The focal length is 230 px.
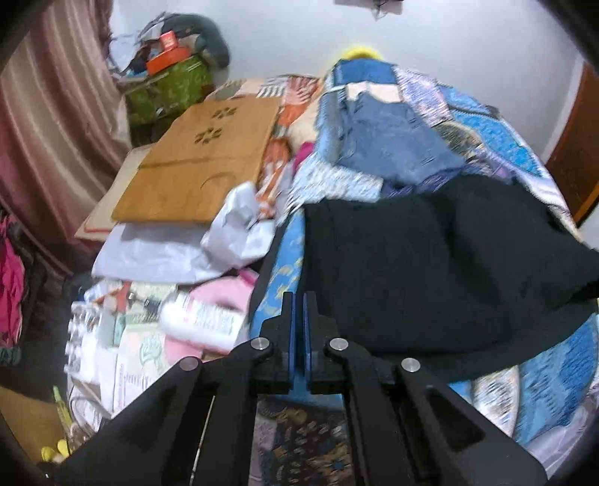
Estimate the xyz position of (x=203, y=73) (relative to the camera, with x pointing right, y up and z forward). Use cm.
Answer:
(-62.6, 108.5, 108.2)

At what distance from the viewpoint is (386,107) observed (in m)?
0.474

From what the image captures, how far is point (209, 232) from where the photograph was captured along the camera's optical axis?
0.334 m

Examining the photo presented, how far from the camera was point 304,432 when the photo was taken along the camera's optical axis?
0.120 metres

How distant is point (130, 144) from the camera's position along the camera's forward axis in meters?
1.016

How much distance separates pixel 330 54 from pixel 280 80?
0.664m

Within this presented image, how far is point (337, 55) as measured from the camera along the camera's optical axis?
1106 millimetres

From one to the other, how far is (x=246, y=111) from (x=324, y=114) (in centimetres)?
22.9

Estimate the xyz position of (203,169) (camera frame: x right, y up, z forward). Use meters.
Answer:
(-0.203, 0.152, 0.434)

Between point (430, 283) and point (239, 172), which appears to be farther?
point (239, 172)

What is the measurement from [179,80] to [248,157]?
1.010m

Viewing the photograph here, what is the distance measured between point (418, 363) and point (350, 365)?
25 mm

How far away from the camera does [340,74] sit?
60.9 cm

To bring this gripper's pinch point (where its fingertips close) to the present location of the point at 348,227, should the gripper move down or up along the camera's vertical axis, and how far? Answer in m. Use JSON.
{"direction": "up", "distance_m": 0.049}

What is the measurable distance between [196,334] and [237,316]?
0.069 m

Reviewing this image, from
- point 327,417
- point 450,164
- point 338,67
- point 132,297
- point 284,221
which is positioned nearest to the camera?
point 327,417

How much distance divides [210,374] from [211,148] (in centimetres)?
51.6

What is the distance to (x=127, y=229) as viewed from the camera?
45.8cm

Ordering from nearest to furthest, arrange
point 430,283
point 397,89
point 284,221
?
point 430,283 < point 284,221 < point 397,89

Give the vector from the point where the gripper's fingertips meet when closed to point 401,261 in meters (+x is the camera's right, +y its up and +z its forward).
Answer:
(0.092, 0.017, 0.064)

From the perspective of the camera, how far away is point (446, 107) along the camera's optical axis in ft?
1.717

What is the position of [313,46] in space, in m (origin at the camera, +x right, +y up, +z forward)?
(0.080, 1.244, 1.068)

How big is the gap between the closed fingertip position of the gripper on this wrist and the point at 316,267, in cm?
8.1

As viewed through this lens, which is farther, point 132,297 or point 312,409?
point 132,297

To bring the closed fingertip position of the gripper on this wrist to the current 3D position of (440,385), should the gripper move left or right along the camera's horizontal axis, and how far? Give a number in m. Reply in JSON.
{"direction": "right", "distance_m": 0.044}

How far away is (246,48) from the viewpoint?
107.6 centimetres

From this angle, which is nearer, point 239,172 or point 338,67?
point 239,172
